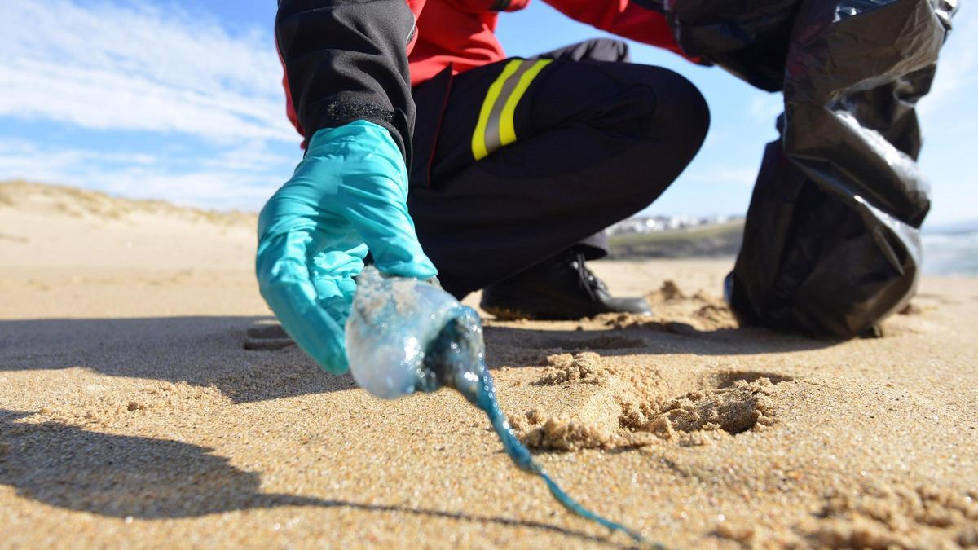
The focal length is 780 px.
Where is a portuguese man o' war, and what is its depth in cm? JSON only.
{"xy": [434, 358], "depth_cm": 48.8}
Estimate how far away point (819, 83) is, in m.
0.830
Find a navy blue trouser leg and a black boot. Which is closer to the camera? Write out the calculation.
Navy blue trouser leg: at (548, 165), depth: about 93.9 cm
Black boot: at (556, 292), depth: about 116.2 cm
Compare the depths: 93.9 < 116.2
Answer: navy blue trouser leg
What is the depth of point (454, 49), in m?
0.987
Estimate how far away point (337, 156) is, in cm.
58.8
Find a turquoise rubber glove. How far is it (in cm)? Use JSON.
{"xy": [336, 234], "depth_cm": 59.8}
